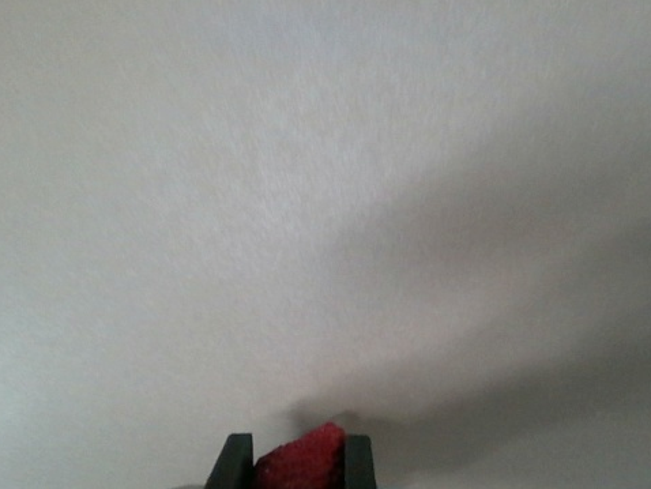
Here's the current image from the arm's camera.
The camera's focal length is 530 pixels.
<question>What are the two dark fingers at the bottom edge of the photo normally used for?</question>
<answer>They are normally used for grasping and holding objects.</answer>
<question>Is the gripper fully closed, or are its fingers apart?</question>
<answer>Partly open, fingers apart</answer>
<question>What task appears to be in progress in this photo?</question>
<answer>The gripper appears to be picking up or carrying a red object over a pale surface.</answer>
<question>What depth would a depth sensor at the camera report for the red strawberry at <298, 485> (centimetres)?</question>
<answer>14.0</answer>
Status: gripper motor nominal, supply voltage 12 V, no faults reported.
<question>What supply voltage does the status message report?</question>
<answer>The reported supply voltage is 12 V.</answer>
